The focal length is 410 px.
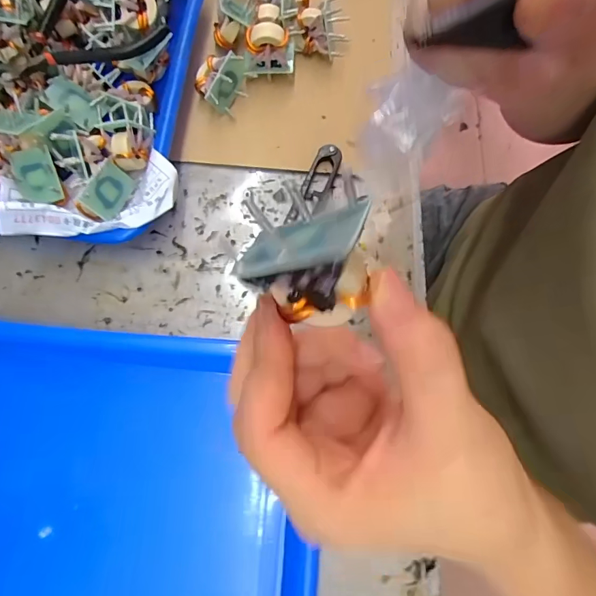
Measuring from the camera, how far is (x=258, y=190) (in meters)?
0.315

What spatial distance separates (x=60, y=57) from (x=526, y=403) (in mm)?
373

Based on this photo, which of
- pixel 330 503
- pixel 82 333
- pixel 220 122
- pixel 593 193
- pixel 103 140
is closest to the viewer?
pixel 330 503

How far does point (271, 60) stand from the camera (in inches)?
12.34

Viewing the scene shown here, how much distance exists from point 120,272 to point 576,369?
28.4cm

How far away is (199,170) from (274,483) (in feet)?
0.836

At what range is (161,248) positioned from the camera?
0.982ft

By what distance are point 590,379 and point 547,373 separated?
0.027 meters

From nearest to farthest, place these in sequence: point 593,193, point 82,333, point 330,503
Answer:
1. point 330,503
2. point 593,193
3. point 82,333

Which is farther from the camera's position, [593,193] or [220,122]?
[220,122]

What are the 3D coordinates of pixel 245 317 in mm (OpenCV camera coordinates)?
(-38, 13, 293)

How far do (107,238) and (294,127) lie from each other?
0.546 feet

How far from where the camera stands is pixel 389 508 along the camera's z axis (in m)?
0.128

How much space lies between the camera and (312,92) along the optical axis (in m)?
0.331

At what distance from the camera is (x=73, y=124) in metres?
0.284

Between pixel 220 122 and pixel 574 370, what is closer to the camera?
pixel 574 370

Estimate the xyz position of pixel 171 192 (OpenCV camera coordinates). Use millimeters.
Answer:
(-87, -73, 277)

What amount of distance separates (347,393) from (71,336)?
0.186 m

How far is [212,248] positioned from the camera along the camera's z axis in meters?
0.303

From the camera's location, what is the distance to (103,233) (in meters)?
0.267

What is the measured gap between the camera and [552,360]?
9.09 inches

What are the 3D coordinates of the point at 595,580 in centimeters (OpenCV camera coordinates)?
(14.2, 13.5, 21.1)

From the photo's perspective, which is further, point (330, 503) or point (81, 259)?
point (81, 259)
